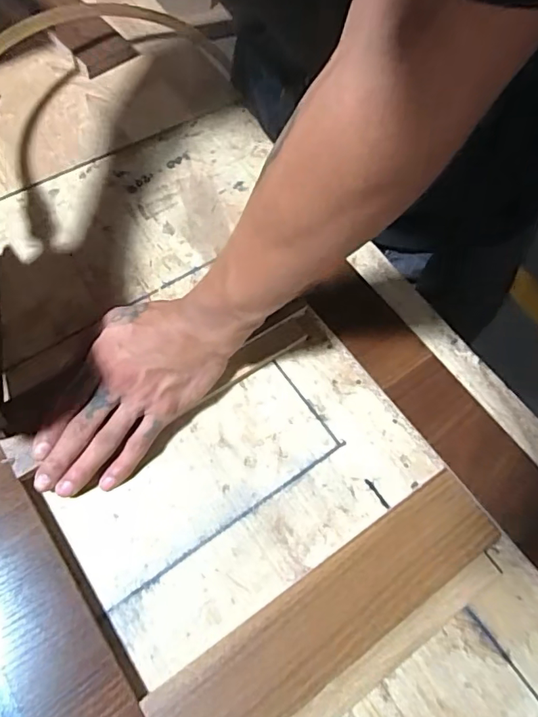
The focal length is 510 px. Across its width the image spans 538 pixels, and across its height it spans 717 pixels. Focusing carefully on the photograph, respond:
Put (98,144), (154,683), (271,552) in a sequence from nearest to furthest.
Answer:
(154,683) < (271,552) < (98,144)

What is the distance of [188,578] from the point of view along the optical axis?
359 mm

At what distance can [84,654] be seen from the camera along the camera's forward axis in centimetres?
32.1

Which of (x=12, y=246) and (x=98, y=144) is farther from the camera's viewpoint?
(x=98, y=144)

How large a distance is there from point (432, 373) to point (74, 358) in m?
0.293

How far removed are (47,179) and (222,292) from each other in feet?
0.905

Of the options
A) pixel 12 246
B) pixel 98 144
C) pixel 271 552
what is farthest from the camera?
pixel 98 144

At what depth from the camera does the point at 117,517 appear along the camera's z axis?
1.214ft

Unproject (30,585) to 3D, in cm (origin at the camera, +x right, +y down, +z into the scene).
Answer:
(-16.0, 15.1, 32.9)

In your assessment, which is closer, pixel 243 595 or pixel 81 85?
pixel 243 595

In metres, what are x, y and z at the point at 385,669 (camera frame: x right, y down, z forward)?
(0.078, 0.210, 0.349)

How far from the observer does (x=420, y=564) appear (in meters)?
0.368

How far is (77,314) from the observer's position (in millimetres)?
430

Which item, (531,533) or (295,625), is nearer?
(295,625)

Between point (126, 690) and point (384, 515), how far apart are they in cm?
21.2

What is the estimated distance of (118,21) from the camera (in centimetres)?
57.8

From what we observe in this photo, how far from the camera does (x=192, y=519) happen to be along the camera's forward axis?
37.6cm

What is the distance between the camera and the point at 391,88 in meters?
0.192

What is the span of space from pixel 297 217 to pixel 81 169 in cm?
33.7

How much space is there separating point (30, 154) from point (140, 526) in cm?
38.0

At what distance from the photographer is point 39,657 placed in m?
0.314

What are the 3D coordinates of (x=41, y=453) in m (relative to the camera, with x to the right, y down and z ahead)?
(-0.166, 0.069, 0.360)

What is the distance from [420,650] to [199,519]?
0.583 feet
